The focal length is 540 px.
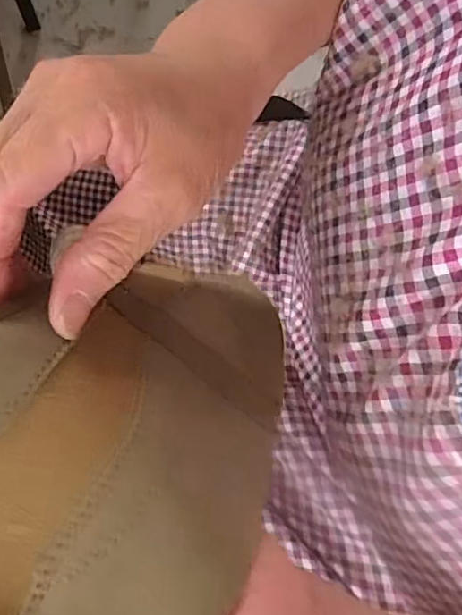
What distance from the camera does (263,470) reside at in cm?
21.8

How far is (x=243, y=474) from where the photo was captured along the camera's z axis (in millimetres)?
209

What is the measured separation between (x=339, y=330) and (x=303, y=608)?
114 millimetres

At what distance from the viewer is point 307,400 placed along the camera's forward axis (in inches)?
16.59

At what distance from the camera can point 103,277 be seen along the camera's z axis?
0.580 ft

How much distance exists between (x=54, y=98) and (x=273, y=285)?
32.1cm

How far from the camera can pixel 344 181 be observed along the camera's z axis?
0.263 meters

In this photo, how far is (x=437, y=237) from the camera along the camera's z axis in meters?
0.221

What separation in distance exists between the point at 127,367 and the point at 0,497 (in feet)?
0.180

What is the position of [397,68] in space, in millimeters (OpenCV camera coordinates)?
(76, -112, 241)

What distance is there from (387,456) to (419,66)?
0.543 ft

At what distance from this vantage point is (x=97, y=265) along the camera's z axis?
17.3 cm

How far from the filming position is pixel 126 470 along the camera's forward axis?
17.4 cm

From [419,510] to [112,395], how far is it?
131 millimetres

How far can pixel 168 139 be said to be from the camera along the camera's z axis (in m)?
0.171

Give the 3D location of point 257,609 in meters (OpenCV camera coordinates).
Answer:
(0.005, 0.083, 0.184)

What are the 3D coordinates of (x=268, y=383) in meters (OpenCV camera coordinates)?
(0.014, 0.029, 0.251)
